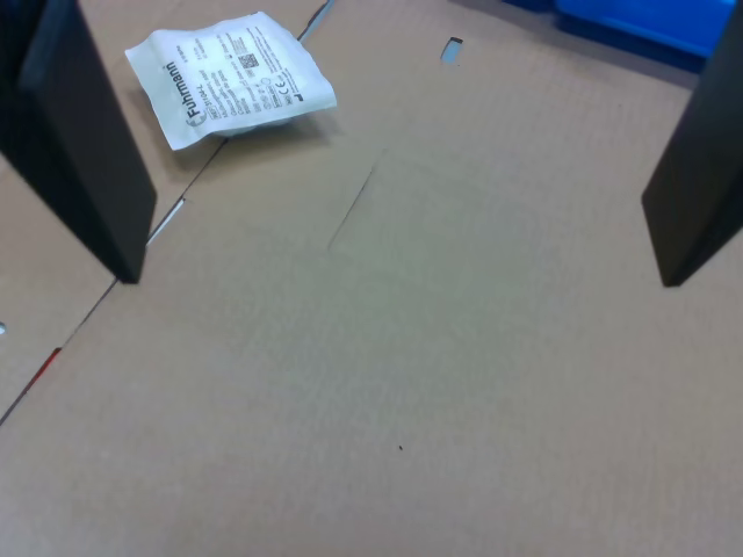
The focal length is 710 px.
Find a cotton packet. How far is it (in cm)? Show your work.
Position in the image: (229, 76)
Opposite edges: (147, 96), (307, 53)
Size in pixels = √((307 − 147)² + (96 − 53)²) = 166 px
Physical size ≈ 8.3 cm
Depth = focal length × physical size ÷ size in pixels = 710 × 8.3 ÷ 166 = 35.5 cm
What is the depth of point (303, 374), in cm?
28.9
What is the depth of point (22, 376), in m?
0.27
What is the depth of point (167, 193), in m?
0.34
